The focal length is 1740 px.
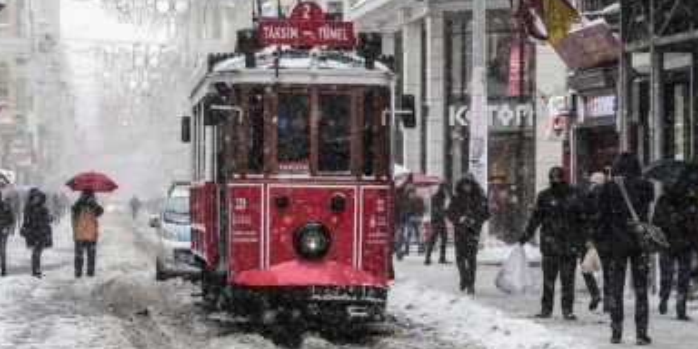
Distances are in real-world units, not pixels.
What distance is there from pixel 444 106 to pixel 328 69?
29.9 metres

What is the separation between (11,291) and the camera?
26131 millimetres

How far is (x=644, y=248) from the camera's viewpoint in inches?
678

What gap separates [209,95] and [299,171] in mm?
1715

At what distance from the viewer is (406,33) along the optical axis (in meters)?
50.8

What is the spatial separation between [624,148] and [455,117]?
2246 cm

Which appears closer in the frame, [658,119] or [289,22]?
[289,22]

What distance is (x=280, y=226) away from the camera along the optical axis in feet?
61.6

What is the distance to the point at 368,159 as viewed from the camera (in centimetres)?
1897

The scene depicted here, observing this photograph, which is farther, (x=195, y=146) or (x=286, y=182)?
(x=195, y=146)

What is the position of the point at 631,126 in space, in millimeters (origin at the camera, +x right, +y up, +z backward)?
(4251, 724, -26081)

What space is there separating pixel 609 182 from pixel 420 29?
32756 millimetres

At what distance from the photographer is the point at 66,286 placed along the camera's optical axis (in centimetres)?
2863

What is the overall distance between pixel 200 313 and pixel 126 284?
717cm

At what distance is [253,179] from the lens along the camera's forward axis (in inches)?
739

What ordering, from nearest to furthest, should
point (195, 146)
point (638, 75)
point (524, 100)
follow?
point (195, 146)
point (638, 75)
point (524, 100)

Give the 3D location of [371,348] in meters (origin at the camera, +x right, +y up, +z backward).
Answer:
(0.23, -1.74, -17.43)

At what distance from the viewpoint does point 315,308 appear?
2173 cm

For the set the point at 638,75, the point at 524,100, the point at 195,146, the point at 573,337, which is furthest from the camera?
the point at 524,100

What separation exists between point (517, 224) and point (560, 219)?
2699 cm

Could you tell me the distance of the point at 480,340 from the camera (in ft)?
58.5

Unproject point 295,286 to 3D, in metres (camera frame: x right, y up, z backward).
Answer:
(-0.57, -1.18, -18.44)

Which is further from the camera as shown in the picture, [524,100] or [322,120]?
[524,100]
